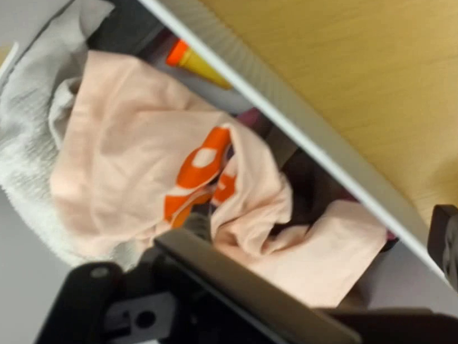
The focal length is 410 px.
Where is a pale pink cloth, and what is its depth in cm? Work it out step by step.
Pixel: (142, 122)
Edges: (63, 142), (385, 241)
Size in pixels = √((385 - 63)² + (241 - 142)²) = 337 px
Physical size ≈ 25.1 cm
Depth = focal length × physical size / size in pixels = 410 × 25.1 / 337 = 30.5 cm
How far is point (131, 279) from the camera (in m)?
0.109
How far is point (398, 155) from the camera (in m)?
0.395
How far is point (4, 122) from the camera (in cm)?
32.1
